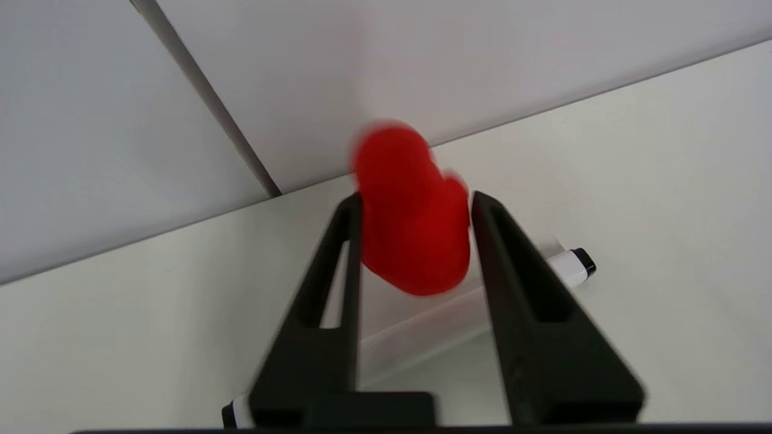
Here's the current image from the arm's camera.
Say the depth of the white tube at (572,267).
It's roughly 16.1 cm from the lens.
